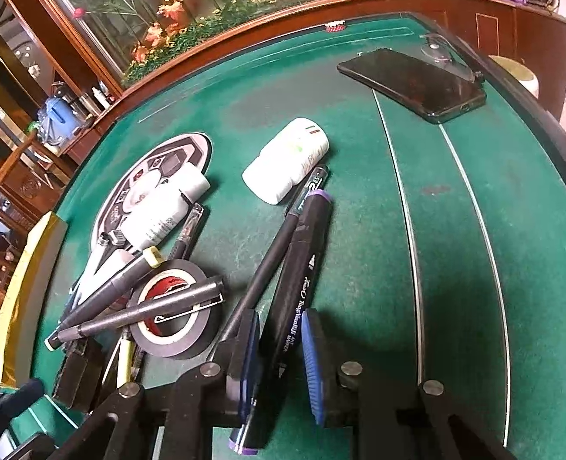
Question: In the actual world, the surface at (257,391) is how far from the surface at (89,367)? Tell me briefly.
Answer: approx 12.6 cm

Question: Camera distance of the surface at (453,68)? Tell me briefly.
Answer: About 20.0 cm.

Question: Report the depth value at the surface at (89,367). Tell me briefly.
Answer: Looks like 12.8 cm.

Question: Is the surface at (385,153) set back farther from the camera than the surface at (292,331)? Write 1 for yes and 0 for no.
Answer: 1

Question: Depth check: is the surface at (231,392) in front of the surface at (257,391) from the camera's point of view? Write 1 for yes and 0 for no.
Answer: 1

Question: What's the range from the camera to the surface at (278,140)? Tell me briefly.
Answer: About 17.3 cm.

